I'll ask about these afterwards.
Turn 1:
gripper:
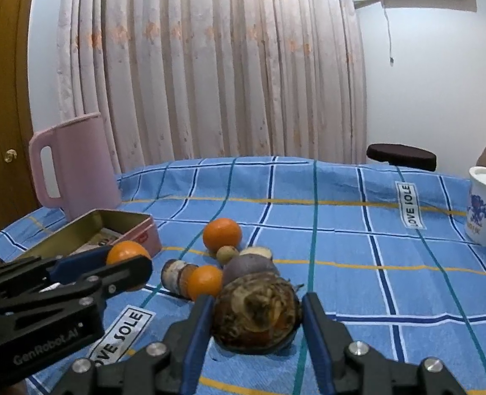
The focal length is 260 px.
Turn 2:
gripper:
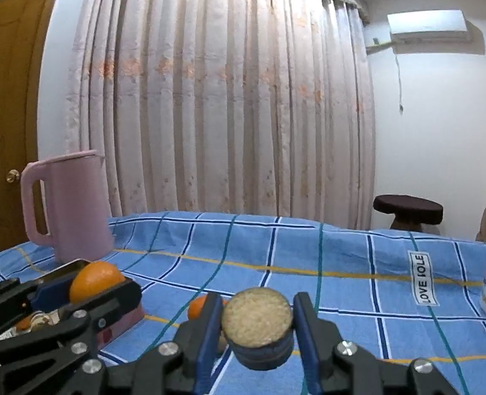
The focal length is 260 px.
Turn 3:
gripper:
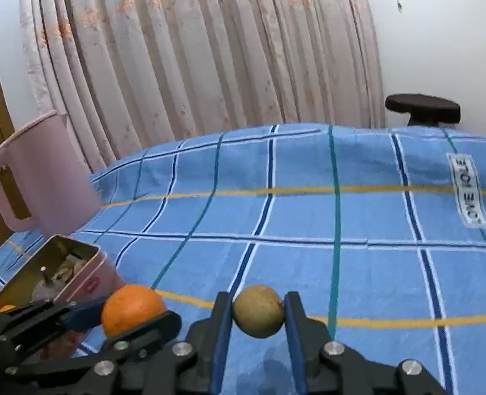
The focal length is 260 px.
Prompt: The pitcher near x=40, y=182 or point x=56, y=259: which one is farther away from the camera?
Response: The pitcher near x=40, y=182.

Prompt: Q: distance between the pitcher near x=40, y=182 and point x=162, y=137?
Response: 76.1cm.

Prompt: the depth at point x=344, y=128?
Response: 29.3cm.

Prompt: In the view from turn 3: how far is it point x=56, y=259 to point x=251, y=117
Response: 124.4cm.

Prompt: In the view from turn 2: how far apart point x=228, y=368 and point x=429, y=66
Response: 276.0cm.

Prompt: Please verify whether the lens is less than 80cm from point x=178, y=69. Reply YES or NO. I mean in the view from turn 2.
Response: NO.

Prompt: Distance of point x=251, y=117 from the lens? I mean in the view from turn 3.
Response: 137.5cm.

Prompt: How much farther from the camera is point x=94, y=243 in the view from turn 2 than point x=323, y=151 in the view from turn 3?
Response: 16.0cm.

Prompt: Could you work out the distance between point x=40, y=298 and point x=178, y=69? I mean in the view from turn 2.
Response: 127.0cm.

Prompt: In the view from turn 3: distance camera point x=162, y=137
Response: 106.9cm.

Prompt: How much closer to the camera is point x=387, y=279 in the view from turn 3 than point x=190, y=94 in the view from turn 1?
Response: 112.3cm.

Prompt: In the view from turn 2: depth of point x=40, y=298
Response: 11.1cm.

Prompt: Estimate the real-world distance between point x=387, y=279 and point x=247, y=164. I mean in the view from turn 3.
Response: 22.0cm.

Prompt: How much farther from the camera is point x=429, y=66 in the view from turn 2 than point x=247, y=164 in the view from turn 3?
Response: 142.1cm.

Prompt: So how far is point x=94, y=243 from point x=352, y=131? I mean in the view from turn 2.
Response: 216.5cm.

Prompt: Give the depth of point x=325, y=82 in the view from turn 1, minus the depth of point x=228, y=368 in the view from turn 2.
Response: 172.9cm.

